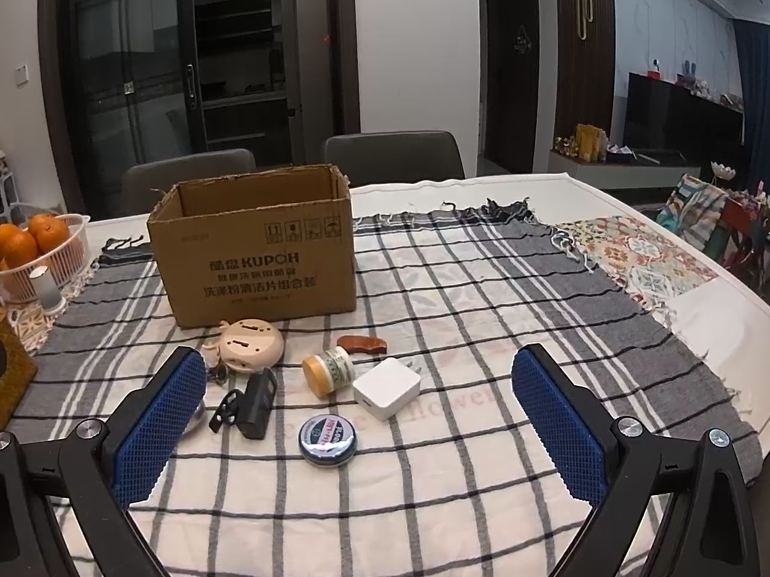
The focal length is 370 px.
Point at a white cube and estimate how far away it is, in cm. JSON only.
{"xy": [387, 387], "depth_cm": 32.4}
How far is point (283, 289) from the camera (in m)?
0.424
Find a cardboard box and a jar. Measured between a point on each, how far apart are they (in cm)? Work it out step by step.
Cardboard box: at (256, 267), depth ≈ 40.4 cm
Jar: at (329, 371), depth ≈ 33.0 cm
Gap in the image plane ≈ 12.6 cm
Depth gap = 40.4 - 33.0 = 7.4 cm
Distance = √(gap in the image plane² + depth gap²) = √(12.6² + 7.4²) = 14.6 cm
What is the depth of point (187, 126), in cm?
159.5
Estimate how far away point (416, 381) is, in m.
0.328
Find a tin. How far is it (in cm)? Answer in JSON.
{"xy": [328, 439], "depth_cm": 27.9}
